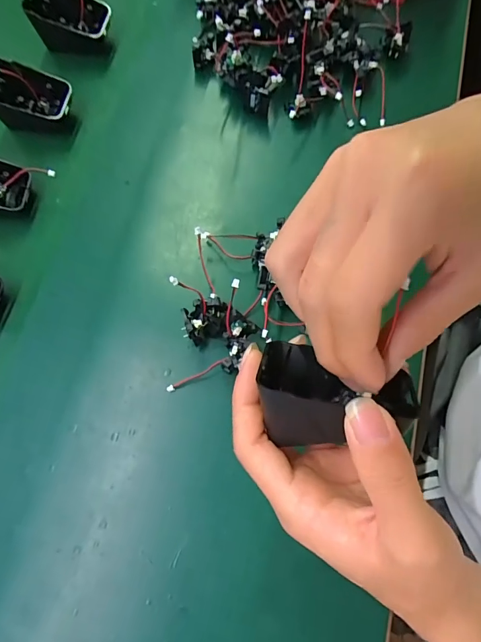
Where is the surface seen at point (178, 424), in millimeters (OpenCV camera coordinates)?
(-44, 74, 277)

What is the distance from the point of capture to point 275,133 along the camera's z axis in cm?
38.0

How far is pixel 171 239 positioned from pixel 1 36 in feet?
2.810

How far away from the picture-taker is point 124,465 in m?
0.267

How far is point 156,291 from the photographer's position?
317mm

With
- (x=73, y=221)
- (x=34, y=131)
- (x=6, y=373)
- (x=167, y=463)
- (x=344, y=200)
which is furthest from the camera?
(x=34, y=131)

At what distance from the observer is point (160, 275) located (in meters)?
0.321

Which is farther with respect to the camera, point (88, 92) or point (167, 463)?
point (88, 92)

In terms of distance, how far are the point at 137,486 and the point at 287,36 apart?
0.379 m

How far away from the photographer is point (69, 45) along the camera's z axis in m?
0.410

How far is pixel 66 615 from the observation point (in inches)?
9.21

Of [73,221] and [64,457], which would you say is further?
[73,221]

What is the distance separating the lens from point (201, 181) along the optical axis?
346mm

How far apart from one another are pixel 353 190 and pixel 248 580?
231 millimetres

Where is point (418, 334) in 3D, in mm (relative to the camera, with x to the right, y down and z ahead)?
(72, 6, 162)

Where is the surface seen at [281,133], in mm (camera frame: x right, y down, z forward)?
(37, -165, 379)

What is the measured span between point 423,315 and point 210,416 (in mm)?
170

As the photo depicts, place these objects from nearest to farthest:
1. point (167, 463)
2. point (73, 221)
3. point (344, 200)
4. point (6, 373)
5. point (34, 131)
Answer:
1. point (344, 200)
2. point (167, 463)
3. point (6, 373)
4. point (73, 221)
5. point (34, 131)

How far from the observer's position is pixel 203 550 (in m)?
0.246

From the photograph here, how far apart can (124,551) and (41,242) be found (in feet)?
0.827

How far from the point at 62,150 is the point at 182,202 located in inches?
5.26

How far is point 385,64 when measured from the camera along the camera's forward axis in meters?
0.395

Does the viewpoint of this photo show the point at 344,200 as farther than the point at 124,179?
No
